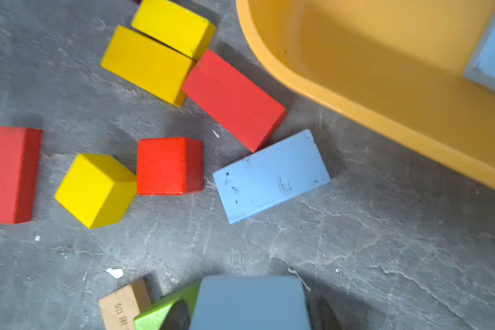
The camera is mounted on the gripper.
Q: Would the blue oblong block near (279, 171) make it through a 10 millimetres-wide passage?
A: No
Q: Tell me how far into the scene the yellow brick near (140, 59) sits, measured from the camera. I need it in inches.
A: ~8.6 inches
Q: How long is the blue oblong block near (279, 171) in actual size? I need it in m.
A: ~0.059 metres
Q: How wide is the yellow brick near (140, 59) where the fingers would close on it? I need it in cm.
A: ~2.9 centimetres
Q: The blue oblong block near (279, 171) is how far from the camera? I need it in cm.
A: ~18.5 centimetres
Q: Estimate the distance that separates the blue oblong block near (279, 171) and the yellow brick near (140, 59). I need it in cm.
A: ~11.0 centimetres
